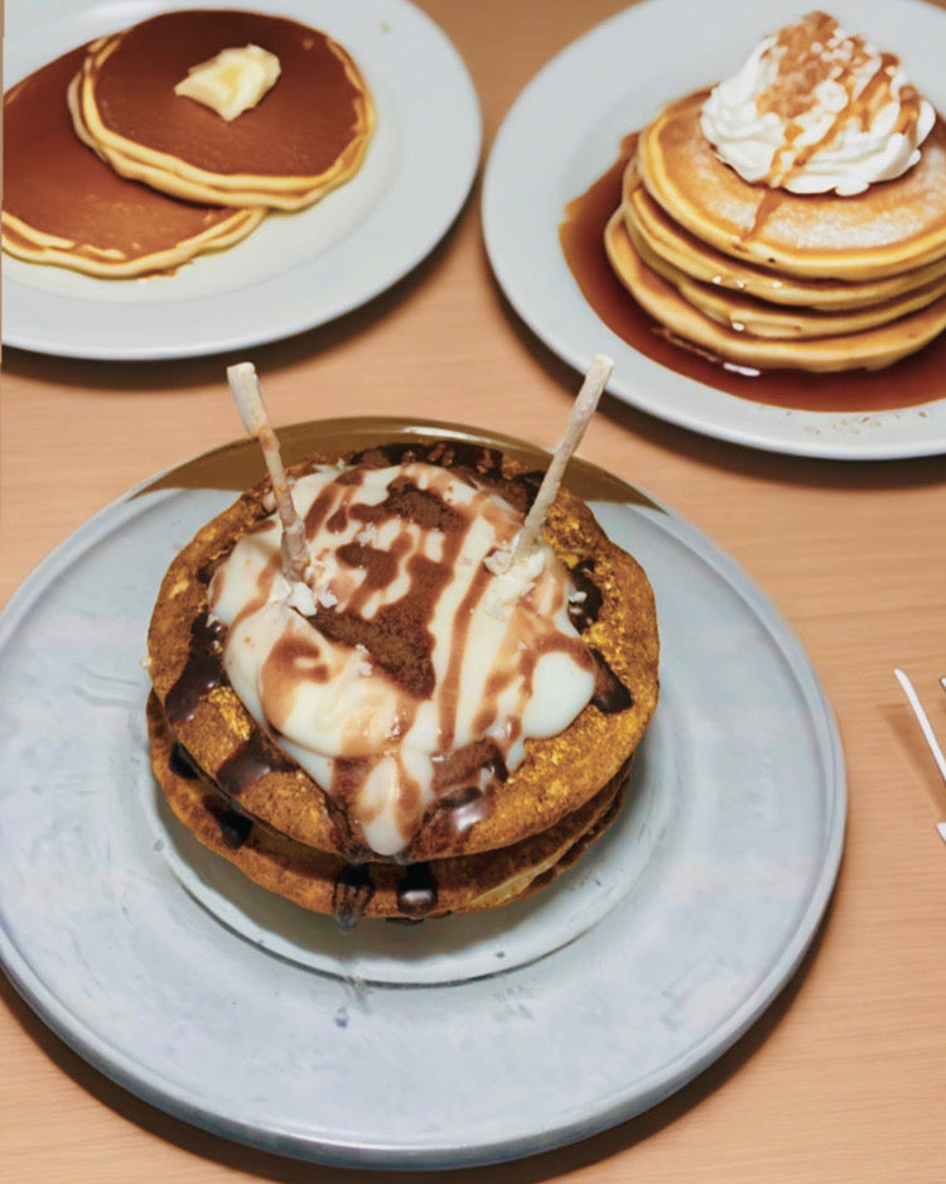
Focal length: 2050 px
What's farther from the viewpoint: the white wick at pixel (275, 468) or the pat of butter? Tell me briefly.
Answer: The more distant is the pat of butter.
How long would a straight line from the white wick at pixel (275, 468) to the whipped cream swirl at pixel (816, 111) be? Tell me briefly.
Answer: My estimate is 26.2 cm.
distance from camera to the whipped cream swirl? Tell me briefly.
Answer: About 61.9 cm.
